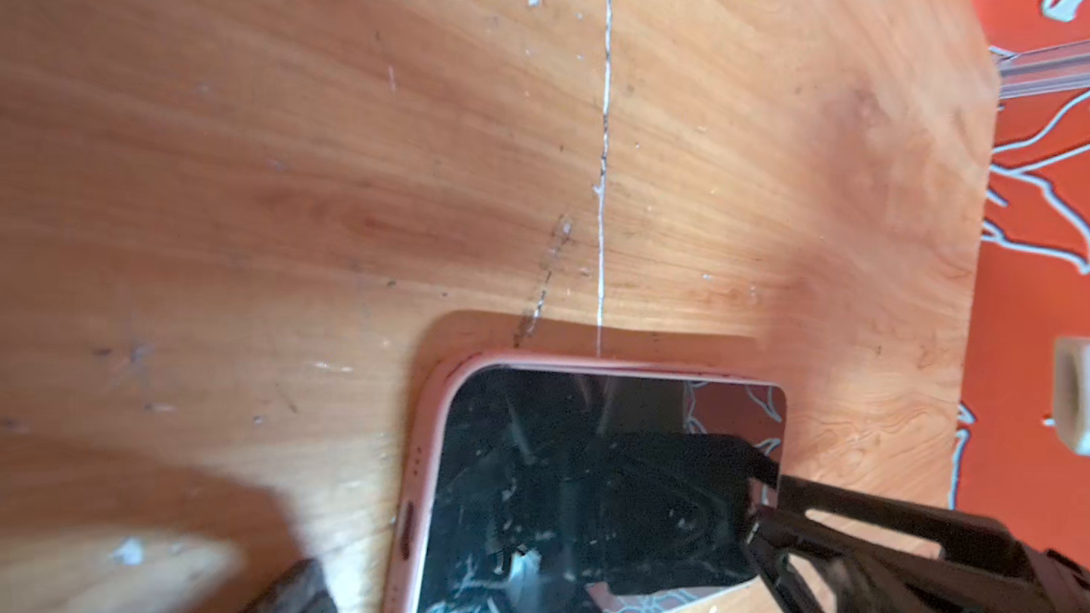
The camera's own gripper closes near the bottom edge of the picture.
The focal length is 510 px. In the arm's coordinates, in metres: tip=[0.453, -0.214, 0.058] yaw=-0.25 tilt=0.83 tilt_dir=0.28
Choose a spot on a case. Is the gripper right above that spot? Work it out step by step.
Case: at (416, 486)
Going straight down, the gripper lands at: (477, 524)
Error right in the picture ~ -0.013 m
Error up in the picture ~ 0.010 m
Picture right, in the arm's axes = (cos(yaw), sin(yaw)) = (cos(-0.25), sin(-0.25)) = (0.969, -0.247)
Picture up, in the arm's axes = (-sin(yaw), cos(yaw)) = (0.247, 0.969)
Move = error right * picture right + error up * picture up = -0.013 * (0.969, -0.247) + 0.010 * (0.247, 0.969) = (-0.010, 0.013) m
Goal = tip + move = (0.453, -0.214) + (-0.010, 0.013) = (0.443, -0.201) m
Distance to move = sqrt((-0.010)**2 + 0.013**2) = 0.016 m
Lined up (within 0.02 m)? 0.016 < 0.02, so yes
